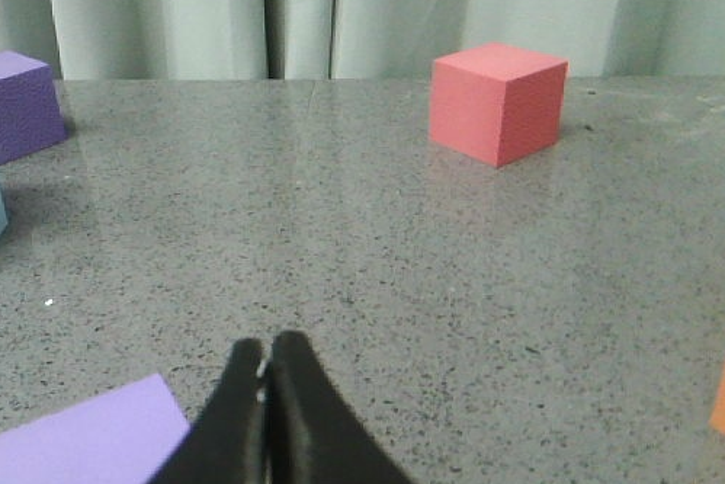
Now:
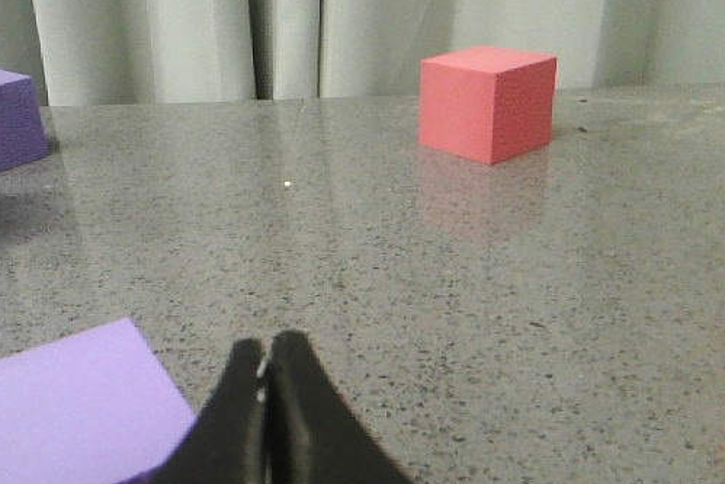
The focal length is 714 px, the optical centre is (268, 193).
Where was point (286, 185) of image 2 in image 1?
[298, 184]
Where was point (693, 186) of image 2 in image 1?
[691, 199]
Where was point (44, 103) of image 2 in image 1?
[58, 77]
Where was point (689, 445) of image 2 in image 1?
[664, 482]
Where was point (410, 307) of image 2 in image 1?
[414, 327]
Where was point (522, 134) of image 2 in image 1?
[529, 136]
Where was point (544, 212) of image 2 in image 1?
[545, 224]
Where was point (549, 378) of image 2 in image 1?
[541, 408]
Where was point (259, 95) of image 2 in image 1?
[271, 71]
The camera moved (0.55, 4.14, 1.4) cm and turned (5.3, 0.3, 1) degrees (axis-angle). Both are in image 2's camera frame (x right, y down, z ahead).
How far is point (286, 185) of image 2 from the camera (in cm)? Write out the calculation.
Match in image 1: (298, 184)
Lens distortion: small
Without the rotation = (298, 184) rotated by (-5.3, -0.3, -1) degrees = (295, 250)
Parallax in y = 250 - 185 = 65 px
Pixels from centre = 250 - 193 = 57 px
Depth = (focal length × move down - pixels from centre × move ahead) / parallax = (714 × 4.14 - 57 × 1.4) / 65 = (2955.96 - 79.8) / 65 = 2876.16 / 65 = 44.2 cm
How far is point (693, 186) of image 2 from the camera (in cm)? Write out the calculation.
Match in image 1: (691, 199)
Lens distortion: small
Without the rotation = (691, 199) rotated by (-5.3, -0.3, -1) degrees = (689, 258)
Parallax in y = 258 - 186 = 72 px
Pixels from centre = 258 - 193 = 65 px
Depth = (focal length × move down - pixels from centre × move ahead) / parallax = (714 × 4.14 - 65 × 1.4) / 72 = (2955.96 - 91) / 72 = 2864.96 / 72 = 39.8 cm
